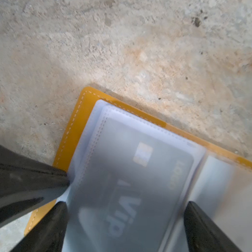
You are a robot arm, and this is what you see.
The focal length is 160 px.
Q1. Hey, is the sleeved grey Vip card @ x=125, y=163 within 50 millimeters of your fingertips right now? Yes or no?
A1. Yes

